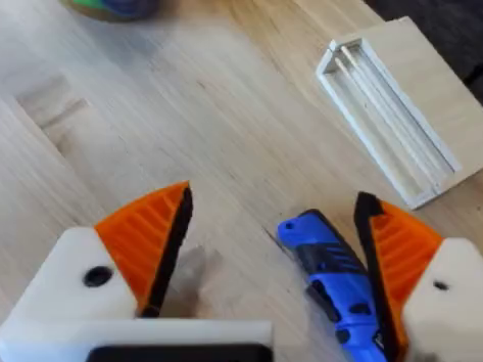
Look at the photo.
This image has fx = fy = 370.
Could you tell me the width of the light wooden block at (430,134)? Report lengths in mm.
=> 120
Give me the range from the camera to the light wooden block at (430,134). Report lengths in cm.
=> 36
